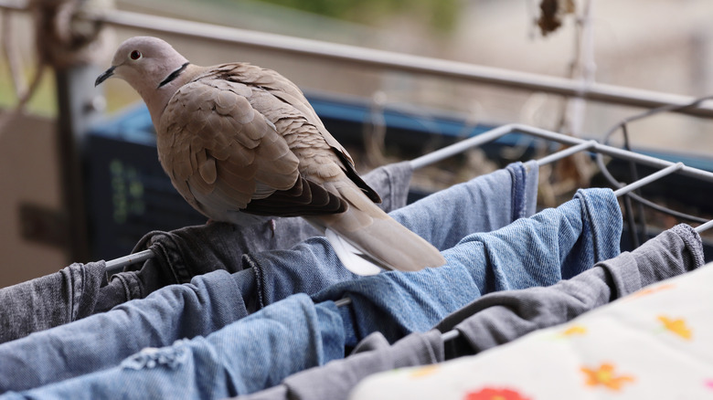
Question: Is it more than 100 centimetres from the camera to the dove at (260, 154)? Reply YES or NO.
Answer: NO

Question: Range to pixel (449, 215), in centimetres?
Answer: Depth: 77.6 centimetres.

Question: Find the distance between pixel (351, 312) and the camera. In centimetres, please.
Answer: 65.5 centimetres or so.

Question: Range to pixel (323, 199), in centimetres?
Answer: Its depth is about 73.3 centimetres.

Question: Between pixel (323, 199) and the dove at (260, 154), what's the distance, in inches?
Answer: ~2.4 inches

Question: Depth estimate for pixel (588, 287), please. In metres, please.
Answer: Pixel (588, 287) sits about 0.633 metres away.

